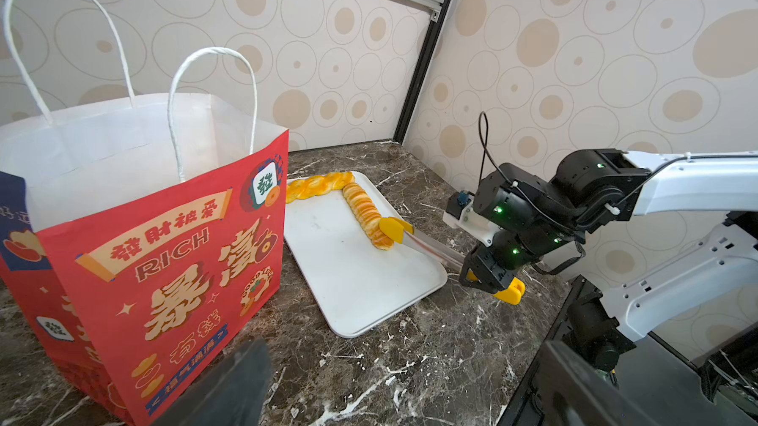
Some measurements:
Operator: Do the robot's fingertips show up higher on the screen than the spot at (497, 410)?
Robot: Yes.
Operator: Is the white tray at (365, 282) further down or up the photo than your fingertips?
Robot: The white tray at (365, 282) is further up in the photo.
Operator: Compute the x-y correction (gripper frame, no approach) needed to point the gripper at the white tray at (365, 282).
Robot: It's 70 mm left and 288 mm down.
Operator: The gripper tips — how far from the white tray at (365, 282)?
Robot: I estimate 449 mm.
